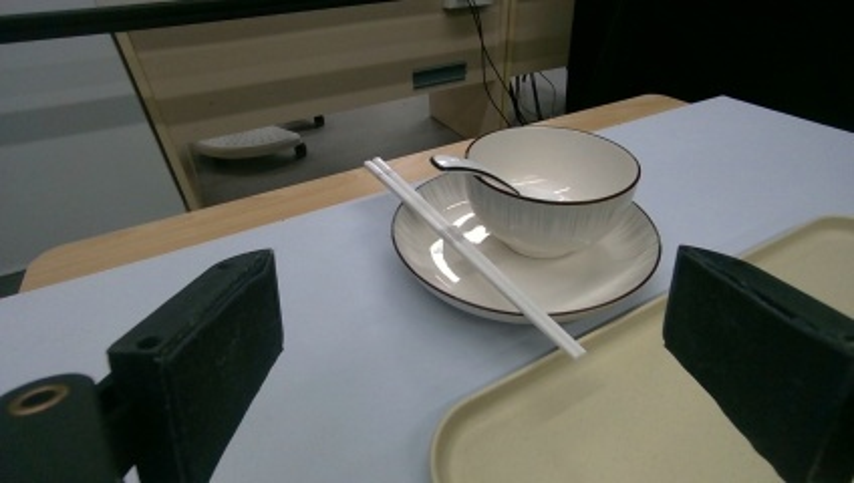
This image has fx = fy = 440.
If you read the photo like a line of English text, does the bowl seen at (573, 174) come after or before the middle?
after
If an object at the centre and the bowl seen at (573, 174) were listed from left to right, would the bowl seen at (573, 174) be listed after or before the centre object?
after
